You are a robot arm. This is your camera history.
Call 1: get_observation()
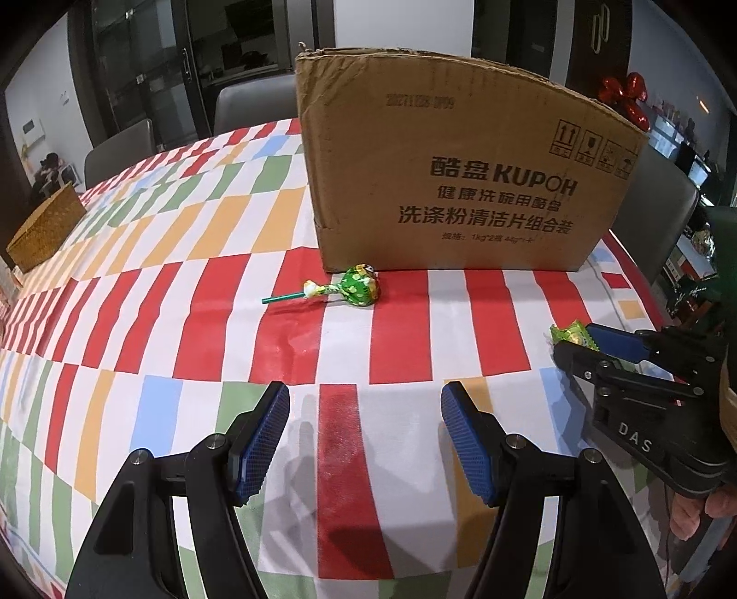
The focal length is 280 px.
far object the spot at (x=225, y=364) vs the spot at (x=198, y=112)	spot at (x=198, y=112)
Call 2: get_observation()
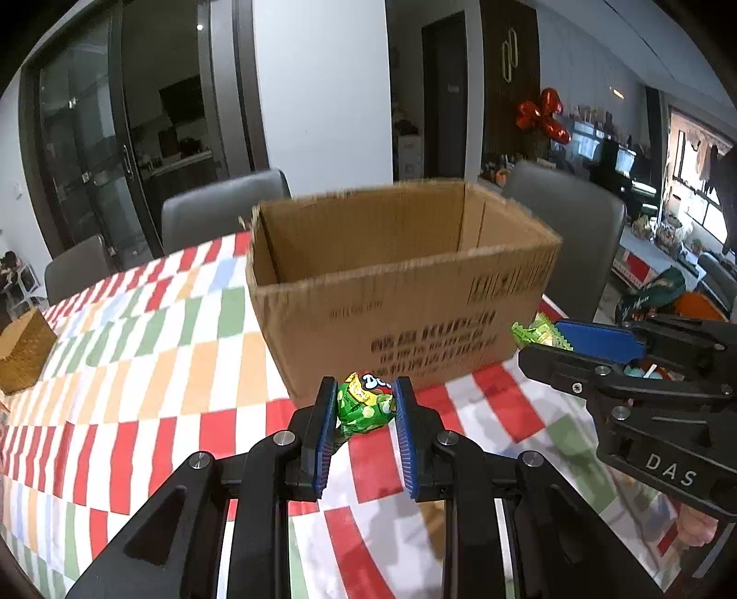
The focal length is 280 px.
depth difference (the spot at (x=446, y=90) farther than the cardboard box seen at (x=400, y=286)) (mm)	2016
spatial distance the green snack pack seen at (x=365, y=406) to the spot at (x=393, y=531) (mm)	141
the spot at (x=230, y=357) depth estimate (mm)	301
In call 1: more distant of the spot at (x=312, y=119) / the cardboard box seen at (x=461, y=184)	cardboard box seen at (x=461, y=184)
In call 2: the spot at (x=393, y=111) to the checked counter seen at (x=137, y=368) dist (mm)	3963
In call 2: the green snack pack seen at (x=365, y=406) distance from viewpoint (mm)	103
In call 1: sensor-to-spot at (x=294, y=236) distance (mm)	234
